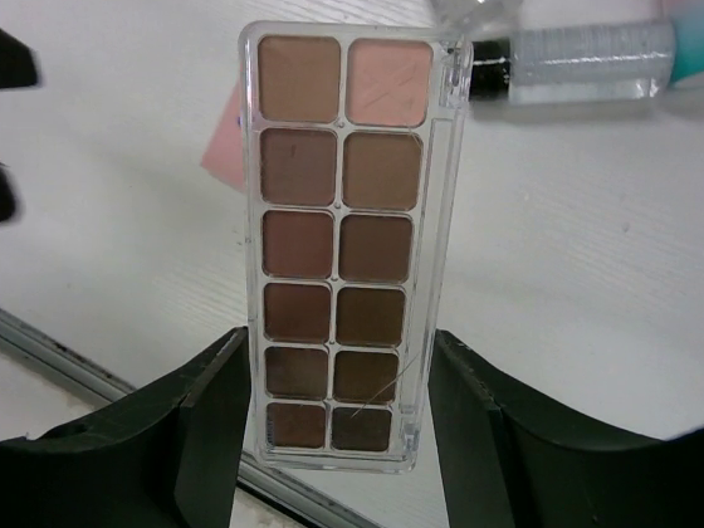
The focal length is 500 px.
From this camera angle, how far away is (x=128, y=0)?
30.7cm

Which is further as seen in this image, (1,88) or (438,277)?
(1,88)

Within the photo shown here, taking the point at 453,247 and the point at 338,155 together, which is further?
the point at 453,247

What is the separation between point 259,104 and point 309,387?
0.266ft

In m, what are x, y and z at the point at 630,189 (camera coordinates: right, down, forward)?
(0.144, -0.039, 0.259)

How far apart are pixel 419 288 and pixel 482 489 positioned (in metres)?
0.06

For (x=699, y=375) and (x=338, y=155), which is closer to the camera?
(x=338, y=155)

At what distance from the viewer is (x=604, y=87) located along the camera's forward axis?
234mm

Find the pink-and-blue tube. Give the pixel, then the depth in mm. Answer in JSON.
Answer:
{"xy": [703, 22], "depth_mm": 215}

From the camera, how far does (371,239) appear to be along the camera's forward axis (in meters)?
0.13

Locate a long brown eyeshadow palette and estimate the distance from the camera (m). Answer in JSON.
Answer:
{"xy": [343, 236], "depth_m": 0.128}

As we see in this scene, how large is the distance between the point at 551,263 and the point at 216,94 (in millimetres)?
218

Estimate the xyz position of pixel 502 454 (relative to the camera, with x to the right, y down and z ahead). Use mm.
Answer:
(24, 30, 79)

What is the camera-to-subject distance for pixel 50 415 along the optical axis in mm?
343

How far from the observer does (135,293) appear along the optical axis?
12.71 inches

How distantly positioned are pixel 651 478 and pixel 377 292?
3.61 inches

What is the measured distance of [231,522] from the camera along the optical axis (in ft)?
1.05

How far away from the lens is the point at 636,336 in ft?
0.86

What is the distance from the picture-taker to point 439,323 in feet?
0.93
